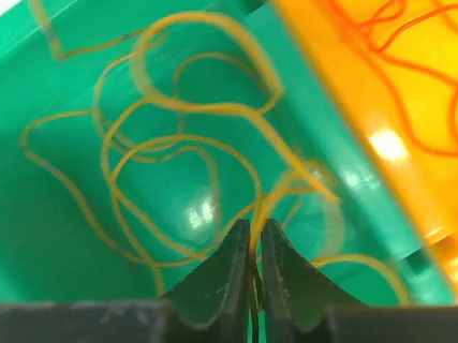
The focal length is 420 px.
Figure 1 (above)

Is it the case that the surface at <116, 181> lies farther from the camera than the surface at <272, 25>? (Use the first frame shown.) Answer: Yes
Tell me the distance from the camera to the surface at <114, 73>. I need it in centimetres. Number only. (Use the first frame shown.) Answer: 18.2
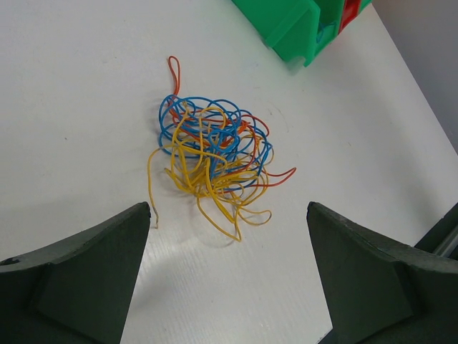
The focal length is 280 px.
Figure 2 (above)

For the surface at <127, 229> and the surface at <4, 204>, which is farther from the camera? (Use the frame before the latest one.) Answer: surface at <127, 229>
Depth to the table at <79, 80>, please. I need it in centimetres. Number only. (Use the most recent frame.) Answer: 22.5
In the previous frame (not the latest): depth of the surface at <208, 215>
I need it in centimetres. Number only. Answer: 19.3
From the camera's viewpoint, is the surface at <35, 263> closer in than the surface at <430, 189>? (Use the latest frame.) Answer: Yes
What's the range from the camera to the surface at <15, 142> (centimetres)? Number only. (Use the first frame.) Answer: 16.8
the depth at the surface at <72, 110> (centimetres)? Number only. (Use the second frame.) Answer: 21.3
